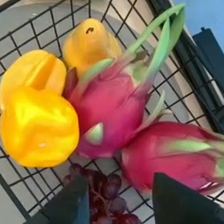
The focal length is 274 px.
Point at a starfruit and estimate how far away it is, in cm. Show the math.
Position in the image: (28, 71)
Opposite edges: (0, 84), (65, 67)
Apparent span = √((65 - 0)² + (84 - 67)²) = 67 px
Real span ≈ 7.9 cm
Distance from the camera = focal length · real span / apparent span = 274 · 7.9 / 67 = 32.3 cm
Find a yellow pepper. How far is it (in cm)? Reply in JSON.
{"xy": [37, 123], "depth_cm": 24.1}
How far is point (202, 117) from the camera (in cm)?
36.7
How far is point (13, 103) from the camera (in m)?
0.243
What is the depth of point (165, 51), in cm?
24.3
